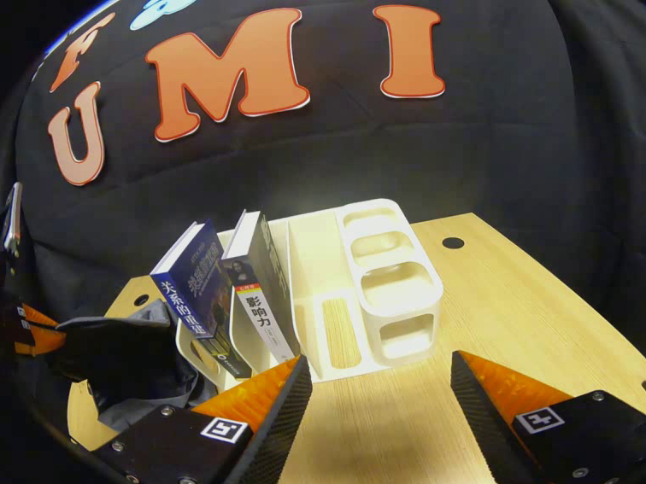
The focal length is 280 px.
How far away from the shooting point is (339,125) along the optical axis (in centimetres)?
54.3

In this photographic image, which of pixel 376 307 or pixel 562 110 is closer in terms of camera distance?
pixel 376 307

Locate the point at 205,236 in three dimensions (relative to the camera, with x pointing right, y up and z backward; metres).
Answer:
(-0.169, 0.009, -0.366)

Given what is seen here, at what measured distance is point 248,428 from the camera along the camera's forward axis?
72mm

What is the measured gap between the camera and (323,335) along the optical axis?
0.436 metres

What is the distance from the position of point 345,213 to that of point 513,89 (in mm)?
587

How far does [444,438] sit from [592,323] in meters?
0.332

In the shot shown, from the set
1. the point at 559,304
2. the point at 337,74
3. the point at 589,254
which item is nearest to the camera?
the point at 559,304

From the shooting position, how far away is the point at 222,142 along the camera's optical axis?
1.791ft

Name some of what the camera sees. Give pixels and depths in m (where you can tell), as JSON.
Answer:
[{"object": "table", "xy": [504, 307], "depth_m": 0.382}, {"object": "schoolbag", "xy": [120, 354]}, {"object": "bookshelf", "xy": [385, 273], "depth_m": 0.344}, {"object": "blue book", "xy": [192, 290], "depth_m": 0.300}]

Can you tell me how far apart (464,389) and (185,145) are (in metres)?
0.671

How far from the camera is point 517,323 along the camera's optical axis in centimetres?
34.3

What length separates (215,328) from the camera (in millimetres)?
329

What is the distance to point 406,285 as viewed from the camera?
1.064 ft

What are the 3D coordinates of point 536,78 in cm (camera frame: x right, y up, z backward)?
(53.6, 51.2, -43.0)

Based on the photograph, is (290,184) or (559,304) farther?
(290,184)

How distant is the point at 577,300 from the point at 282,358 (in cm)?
52.1

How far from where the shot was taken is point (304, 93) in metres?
0.489
